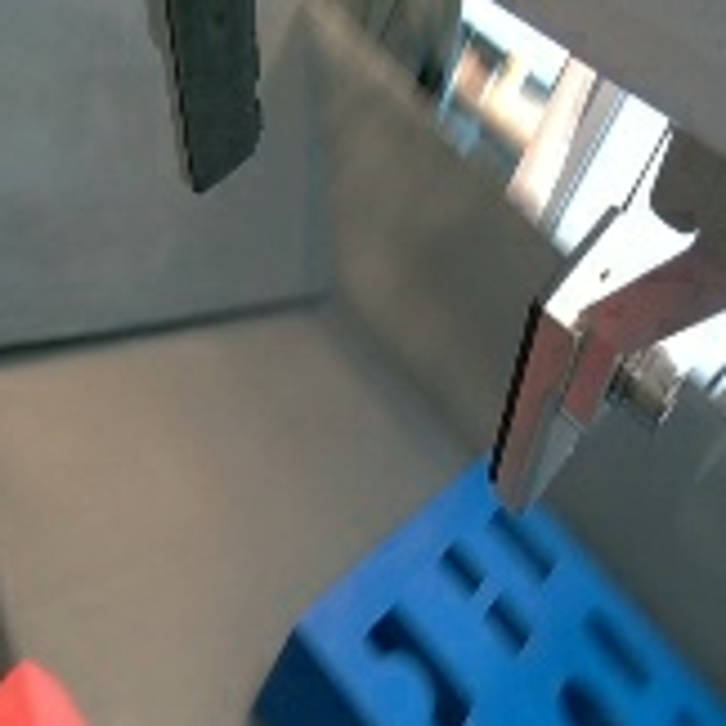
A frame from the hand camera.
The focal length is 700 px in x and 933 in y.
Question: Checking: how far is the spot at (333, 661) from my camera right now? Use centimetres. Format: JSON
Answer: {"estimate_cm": 29.1}

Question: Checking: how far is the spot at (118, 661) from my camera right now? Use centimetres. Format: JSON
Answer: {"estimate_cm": 29.4}

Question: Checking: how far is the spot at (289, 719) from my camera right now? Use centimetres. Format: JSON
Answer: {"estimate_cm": 30.2}

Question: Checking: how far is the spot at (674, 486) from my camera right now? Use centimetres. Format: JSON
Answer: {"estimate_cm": 51.0}

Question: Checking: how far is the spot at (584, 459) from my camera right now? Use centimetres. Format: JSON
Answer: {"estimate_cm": 53.5}

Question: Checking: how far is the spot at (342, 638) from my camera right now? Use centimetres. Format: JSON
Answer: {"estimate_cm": 30.2}

